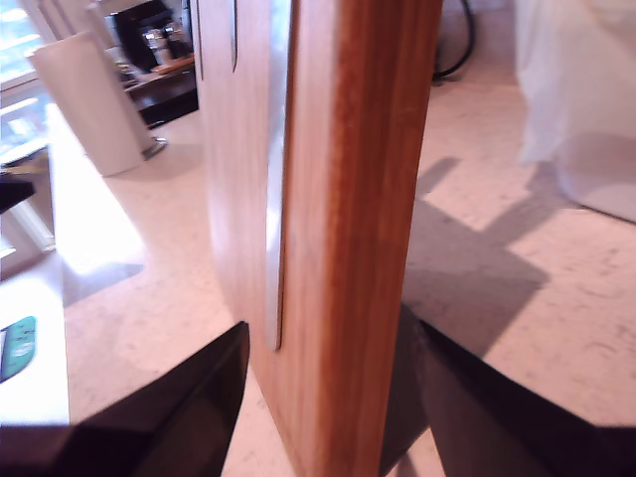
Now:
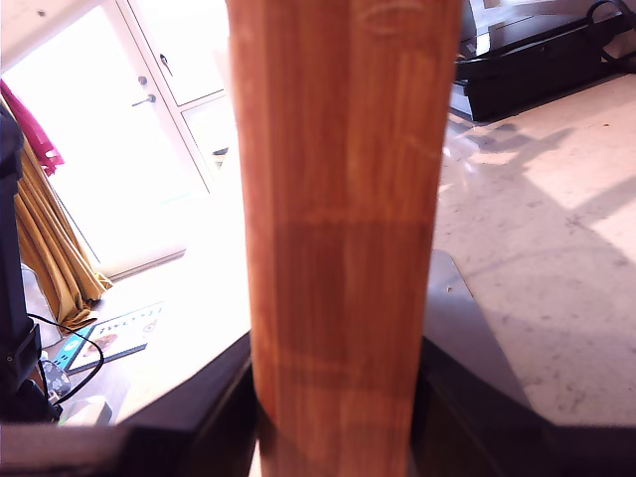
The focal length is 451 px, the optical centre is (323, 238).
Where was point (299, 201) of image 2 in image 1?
[366, 200]
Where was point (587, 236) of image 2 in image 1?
[422, 205]
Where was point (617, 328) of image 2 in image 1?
[454, 261]
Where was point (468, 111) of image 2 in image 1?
hidden
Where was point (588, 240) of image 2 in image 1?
[423, 208]
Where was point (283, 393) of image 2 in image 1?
[350, 301]
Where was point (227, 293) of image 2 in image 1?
[138, 301]
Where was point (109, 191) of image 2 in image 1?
out of view
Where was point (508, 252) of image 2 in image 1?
hidden
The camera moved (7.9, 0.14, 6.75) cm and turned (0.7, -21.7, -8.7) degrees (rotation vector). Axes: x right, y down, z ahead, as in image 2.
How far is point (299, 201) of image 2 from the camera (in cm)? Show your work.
Match in image 1: (366, 200)
Lens distortion: small
Corrected for the turn = (366, 200) rotated by (-0.7, 21.7, 8.7) degrees = (559, 223)
Disparity in x = 559 − 299 = 260 px
Pixels from centre = 559 − 323 = 236 px
Depth = (focal length × move right − pixels from centre × move ahead) / disparity = (451 × 7.9 − 236 × 6.75) / 260 = (3562.9 − 1593) / 260 = 1969.9 / 260 = 7.6 cm
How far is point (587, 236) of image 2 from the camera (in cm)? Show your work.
Match in image 1: (422, 205)
Lens distortion: small
Corrected for the turn = (422, 205) rotated by (-0.7, 21.7, 8.7) degrees = (632, 238)
Disparity in x = 632 − 587 = 45 px
Pixels from centre = 632 − 323 = 309 px
Depth = (focal length × move right − pixels from centre × move ahead) / disparity = (451 × 7.9 − 309 × 6.75) / 45 = (3562.9 − 2085.75) / 45 = 1477.15 / 45 = 32.8 cm
